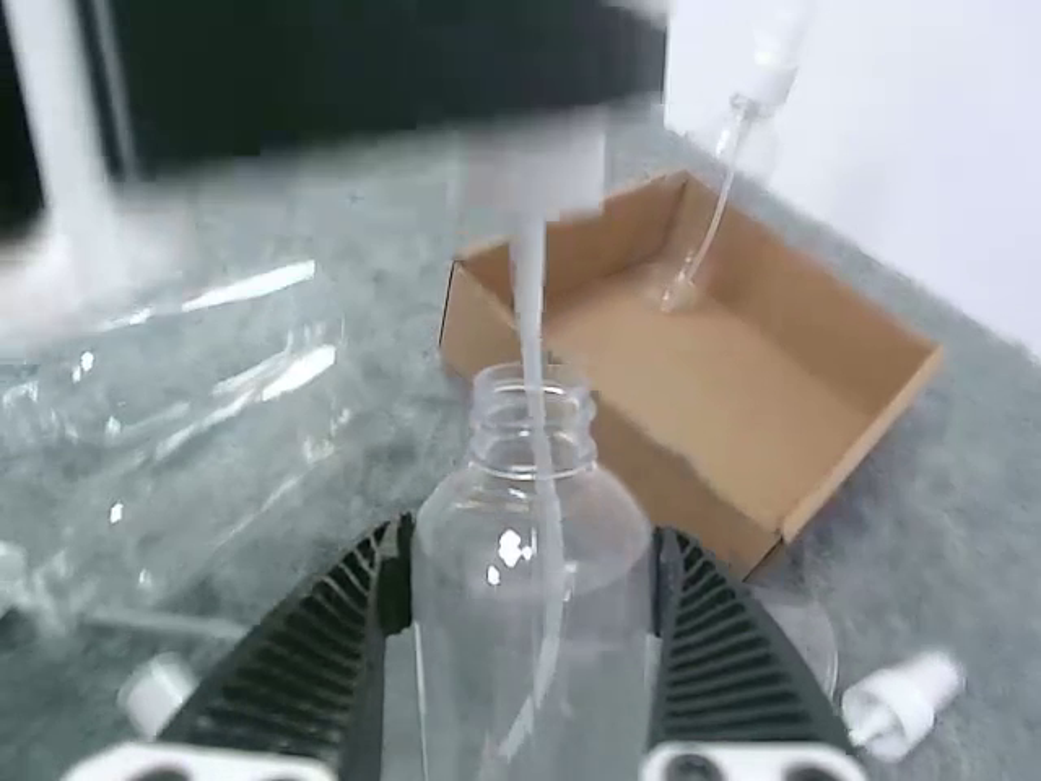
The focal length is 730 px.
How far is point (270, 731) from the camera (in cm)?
8.2
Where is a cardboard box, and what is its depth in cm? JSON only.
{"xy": [742, 402], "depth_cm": 34.9}
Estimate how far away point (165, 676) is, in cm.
20.7
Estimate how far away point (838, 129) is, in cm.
45.4
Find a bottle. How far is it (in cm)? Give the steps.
Location: (532, 666)
Endpoints: (413, 572), (649, 572)
Span in pixels = 649 - 413 = 236 px
True span ≈ 4.0 cm
Depth = focal length × true span / span in pixels = 730 × 4.0 / 236 = 12.4 cm
